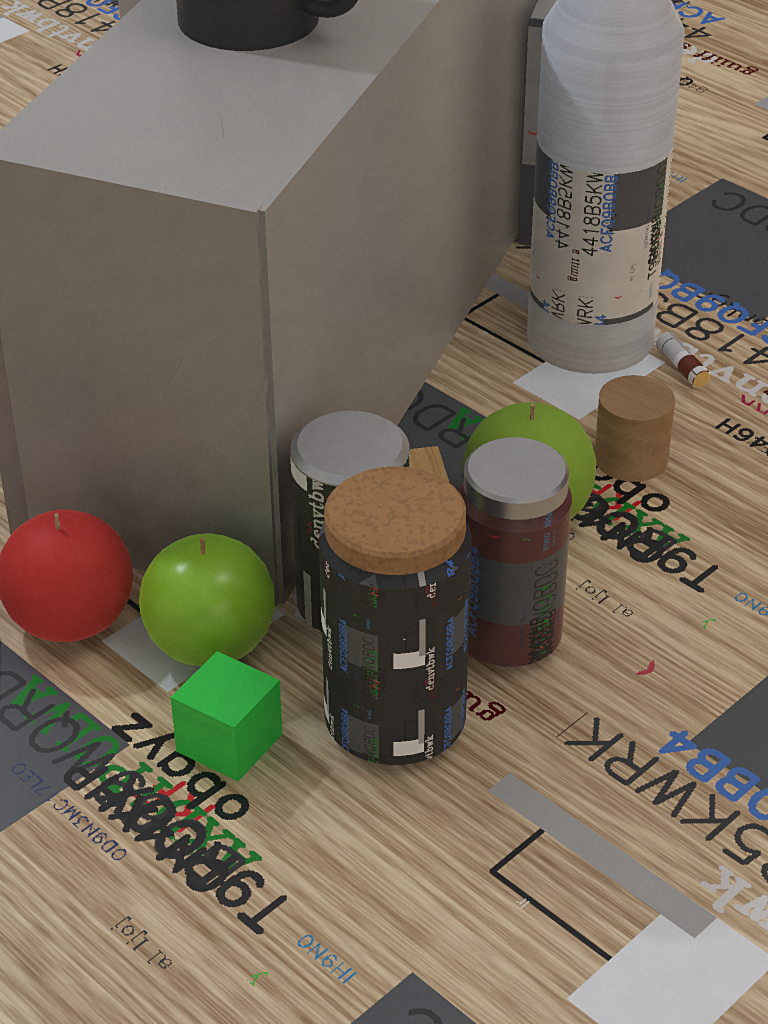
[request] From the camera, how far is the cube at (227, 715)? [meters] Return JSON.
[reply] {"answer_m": 1.049}
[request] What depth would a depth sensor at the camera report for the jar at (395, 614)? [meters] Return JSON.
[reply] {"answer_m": 1.000}
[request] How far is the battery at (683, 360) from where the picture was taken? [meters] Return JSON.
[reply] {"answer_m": 1.343}
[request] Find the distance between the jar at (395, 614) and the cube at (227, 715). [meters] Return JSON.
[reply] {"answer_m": 0.116}
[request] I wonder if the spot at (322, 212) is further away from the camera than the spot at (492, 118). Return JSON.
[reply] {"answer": false}
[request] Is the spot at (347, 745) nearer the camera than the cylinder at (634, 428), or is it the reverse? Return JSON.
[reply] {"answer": "spot at (347, 745)"}
